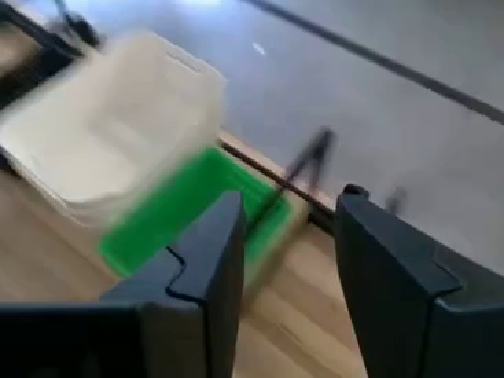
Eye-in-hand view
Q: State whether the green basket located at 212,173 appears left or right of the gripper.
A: Left.
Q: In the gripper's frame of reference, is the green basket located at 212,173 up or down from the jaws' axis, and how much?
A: Down: 15.7 cm.
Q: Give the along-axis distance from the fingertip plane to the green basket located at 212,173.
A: Roughly 34.0 cm.
